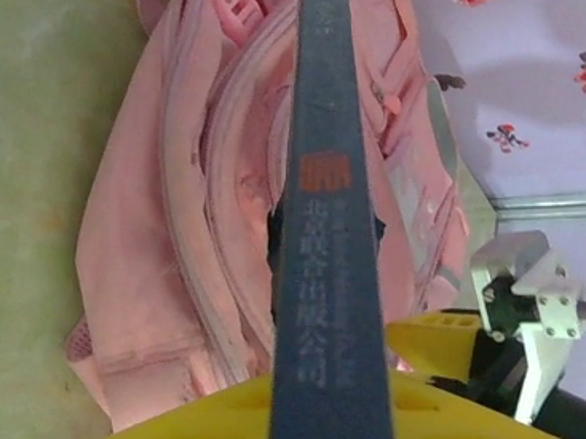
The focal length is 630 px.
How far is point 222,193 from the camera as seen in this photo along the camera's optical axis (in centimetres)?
29.0

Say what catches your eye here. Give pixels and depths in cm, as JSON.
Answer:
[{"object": "thin dark-blue book", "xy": [323, 184], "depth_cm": 8.4}, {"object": "pink fabric student bag", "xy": [184, 248], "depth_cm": 27.5}]

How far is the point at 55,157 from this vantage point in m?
0.302

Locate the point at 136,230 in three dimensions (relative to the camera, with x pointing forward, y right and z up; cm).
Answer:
(28.8, -7.0, -0.5)

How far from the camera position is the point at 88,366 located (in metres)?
0.295

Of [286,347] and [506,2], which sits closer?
[286,347]

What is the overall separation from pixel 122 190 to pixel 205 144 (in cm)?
4.4

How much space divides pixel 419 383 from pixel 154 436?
0.034 metres

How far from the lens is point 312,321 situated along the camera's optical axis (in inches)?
2.72

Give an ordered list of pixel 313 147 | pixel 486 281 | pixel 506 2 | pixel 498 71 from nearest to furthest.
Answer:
pixel 313 147 → pixel 486 281 → pixel 506 2 → pixel 498 71

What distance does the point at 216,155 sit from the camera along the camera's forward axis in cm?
29.2

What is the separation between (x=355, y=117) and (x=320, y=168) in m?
0.012

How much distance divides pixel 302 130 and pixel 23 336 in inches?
9.38

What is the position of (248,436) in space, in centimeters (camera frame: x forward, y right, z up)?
(7.3, -0.5, -2.4)

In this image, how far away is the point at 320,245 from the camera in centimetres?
7.6

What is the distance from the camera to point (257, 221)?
1.040 ft

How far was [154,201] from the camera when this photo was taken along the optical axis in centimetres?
29.2

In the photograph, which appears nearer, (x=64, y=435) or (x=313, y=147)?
(x=313, y=147)
